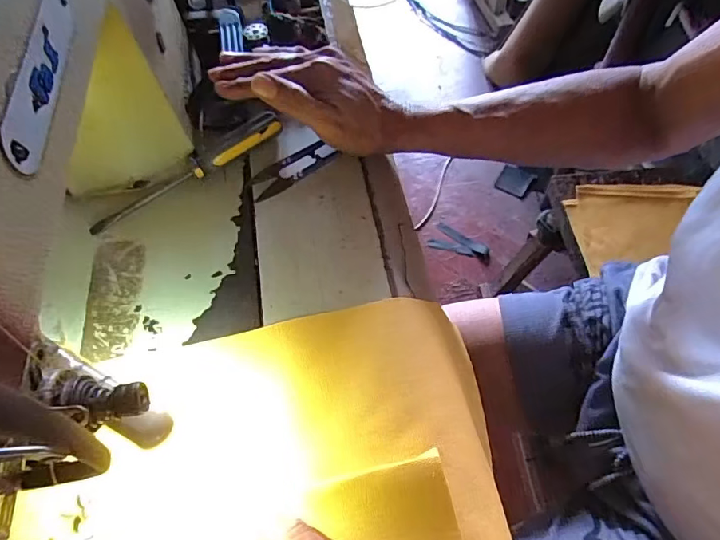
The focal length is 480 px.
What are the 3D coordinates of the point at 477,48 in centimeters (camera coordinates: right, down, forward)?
(42.6, -80.1, 172.7)

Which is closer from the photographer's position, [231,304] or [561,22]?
[231,304]

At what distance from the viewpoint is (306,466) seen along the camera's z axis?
27.9cm

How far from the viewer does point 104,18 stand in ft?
0.932

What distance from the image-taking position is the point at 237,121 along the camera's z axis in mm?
437

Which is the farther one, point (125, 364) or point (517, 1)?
point (517, 1)

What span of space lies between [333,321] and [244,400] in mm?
76

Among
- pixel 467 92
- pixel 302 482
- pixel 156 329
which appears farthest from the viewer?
pixel 467 92

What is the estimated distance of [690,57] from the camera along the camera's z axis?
1.112 feet

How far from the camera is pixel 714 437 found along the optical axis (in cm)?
29.5

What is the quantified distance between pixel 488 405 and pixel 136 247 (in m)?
0.384

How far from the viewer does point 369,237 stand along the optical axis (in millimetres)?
365

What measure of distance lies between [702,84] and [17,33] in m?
0.402

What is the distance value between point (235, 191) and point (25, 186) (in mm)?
228

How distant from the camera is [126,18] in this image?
1.000ft

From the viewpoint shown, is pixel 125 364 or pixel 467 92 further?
pixel 467 92

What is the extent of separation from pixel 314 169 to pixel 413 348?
174 mm

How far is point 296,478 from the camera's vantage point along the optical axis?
10.85 inches

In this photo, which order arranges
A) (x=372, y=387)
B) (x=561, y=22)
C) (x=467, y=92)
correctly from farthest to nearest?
(x=467, y=92), (x=561, y=22), (x=372, y=387)

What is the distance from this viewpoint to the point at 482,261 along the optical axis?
1253 millimetres

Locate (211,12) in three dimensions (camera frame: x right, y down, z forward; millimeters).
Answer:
(-135, -236, 444)

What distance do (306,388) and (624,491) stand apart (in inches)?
12.38

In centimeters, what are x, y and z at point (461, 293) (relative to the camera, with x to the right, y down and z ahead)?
(26.1, 5.9, 122.6)
